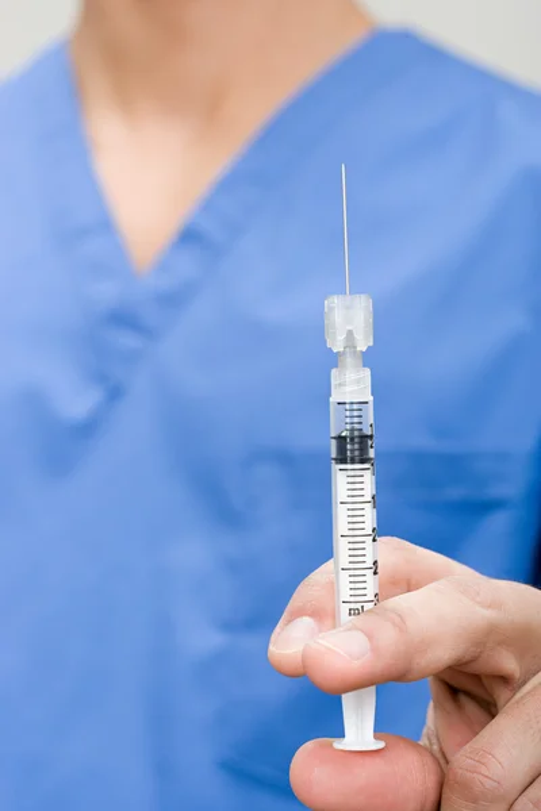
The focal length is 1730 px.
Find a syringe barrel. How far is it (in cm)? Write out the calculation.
Pixel: (355, 508)
Edge pixels: (352, 403), (355, 617)
Size in pixels = sqrt((355 - 352)^2 + (617 - 403)^2) = 214 px
Physical size ≈ 5.5 cm
Distance = focal length * physical size / size in pixels = 1730 * 5.5 / 214 = 44.5 cm
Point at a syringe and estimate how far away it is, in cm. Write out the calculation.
Pixel: (353, 487)
Edge pixels: (345, 175), (361, 750)
Size in pixels = sqrt((361 - 345)^2 + (750 - 175)^2) = 575 px
Physical size ≈ 14.8 cm
Distance = focal length * physical size / size in pixels = 1730 * 14.8 / 575 = 44.5 cm
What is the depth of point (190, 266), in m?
0.638
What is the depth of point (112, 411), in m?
0.624
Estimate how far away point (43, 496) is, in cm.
62.2
